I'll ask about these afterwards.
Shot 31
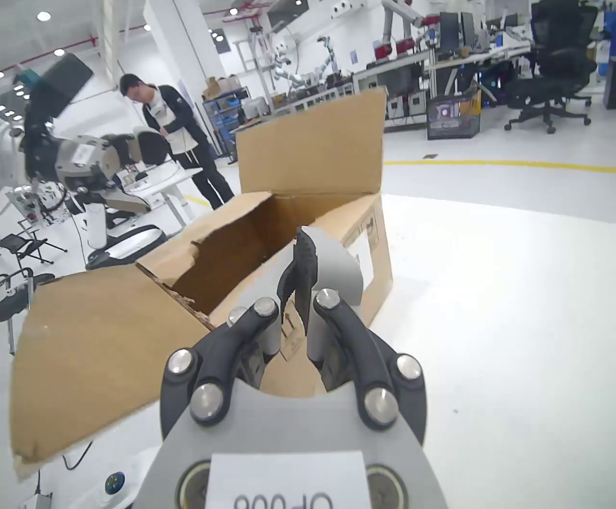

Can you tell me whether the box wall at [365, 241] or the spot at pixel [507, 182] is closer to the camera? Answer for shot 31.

the box wall at [365, 241]

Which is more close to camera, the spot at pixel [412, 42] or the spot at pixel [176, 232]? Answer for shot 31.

the spot at pixel [176, 232]

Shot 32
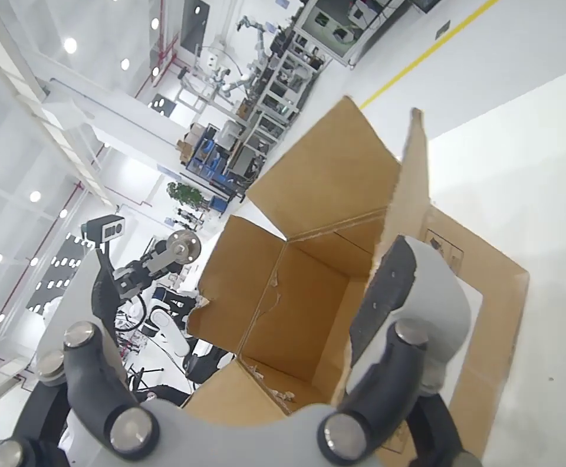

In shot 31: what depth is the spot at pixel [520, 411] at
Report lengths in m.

0.20 m

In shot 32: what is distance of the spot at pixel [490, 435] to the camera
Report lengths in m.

0.27 m

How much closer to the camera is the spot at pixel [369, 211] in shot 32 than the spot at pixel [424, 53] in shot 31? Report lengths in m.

2.18 m

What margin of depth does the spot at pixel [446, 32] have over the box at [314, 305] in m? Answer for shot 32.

1.48 m

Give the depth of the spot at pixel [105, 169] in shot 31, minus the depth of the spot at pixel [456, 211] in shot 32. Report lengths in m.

-0.14 m

